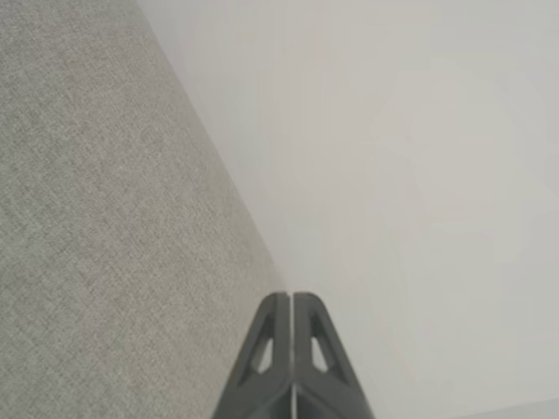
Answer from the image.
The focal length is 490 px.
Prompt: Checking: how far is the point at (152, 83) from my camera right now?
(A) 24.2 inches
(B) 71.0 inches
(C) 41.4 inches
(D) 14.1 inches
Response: D

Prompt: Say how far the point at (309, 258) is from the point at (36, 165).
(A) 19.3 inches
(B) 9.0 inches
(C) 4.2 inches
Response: A

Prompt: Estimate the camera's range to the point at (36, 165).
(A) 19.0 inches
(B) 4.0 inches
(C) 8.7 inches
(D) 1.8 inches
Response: C

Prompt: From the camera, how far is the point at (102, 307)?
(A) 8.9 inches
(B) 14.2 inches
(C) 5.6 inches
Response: A

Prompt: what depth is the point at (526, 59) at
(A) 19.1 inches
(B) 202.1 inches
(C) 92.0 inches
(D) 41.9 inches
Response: A

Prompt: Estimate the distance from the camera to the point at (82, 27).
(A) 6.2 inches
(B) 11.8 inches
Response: B

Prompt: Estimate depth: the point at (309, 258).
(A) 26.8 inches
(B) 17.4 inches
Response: A

